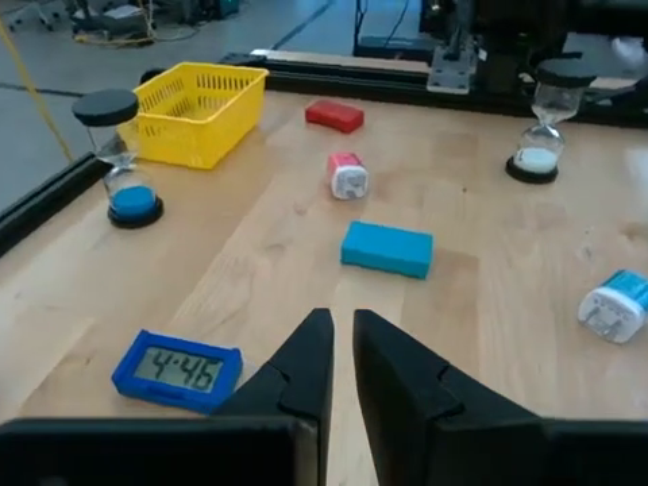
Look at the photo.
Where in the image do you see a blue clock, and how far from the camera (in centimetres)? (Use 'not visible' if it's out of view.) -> x=176, y=366, 23.5 centimetres
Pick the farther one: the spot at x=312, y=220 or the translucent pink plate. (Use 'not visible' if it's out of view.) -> not visible
